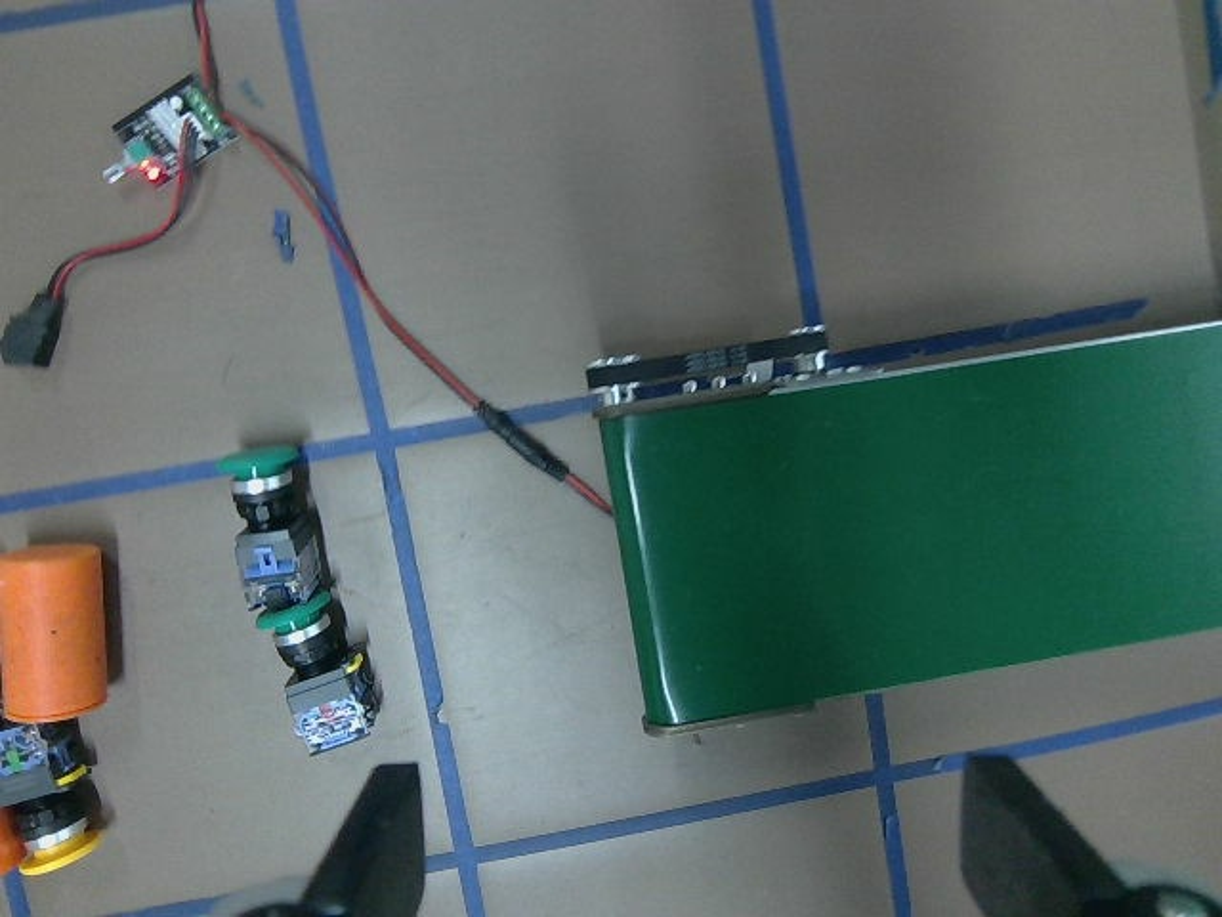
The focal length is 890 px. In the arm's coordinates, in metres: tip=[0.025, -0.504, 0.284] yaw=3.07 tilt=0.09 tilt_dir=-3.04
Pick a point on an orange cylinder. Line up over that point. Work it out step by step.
Orange cylinder: pixel (52, 619)
Spot straight below the gripper: (590, 511)
Offset right in the picture ≈ -0.262 m
Offset up in the picture ≈ -0.038 m
Picture right, in the arm's axes = (cos(yaw), sin(yaw)) = (cos(3.07), sin(3.07)) = (-0.997, 0.072)
Picture up, in the arm's axes = (-sin(yaw), cos(yaw)) = (-0.072, -0.997)
Move = offset right * picture right + offset up * picture up = -0.262 * (-0.997, 0.072) + (-0.038) * (-0.072, -0.997) = (0.264, 0.019) m
Goal = tip + move = (0.025, -0.504) + (0.264, 0.019) = (0.289, -0.485) m
Length of the move = sqrt(0.264^2 + 0.019^2) = 0.265 m
Already lined up (within 0.02 m)? 0.265 >= 0.02, so no
